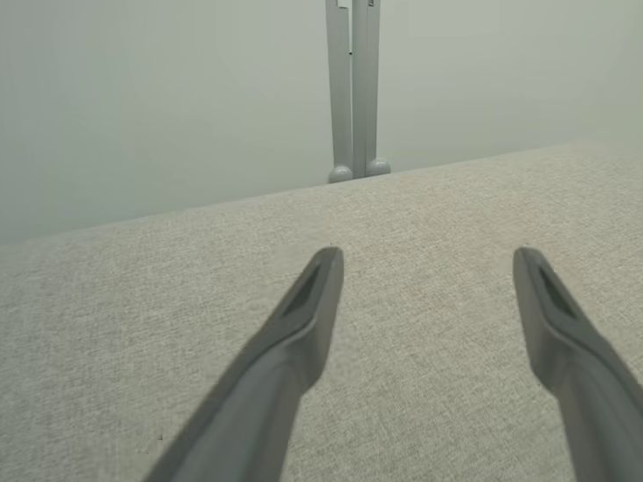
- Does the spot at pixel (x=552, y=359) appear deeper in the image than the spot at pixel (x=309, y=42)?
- no
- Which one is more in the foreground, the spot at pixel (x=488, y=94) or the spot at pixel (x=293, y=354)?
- the spot at pixel (x=293, y=354)
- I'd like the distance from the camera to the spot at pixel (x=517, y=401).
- 17.2 cm
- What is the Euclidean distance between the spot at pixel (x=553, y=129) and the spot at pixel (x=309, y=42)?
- 52.1 cm
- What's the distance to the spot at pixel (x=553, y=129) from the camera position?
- 78.4 cm
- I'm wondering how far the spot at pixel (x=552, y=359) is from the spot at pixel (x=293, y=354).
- 4.8 cm
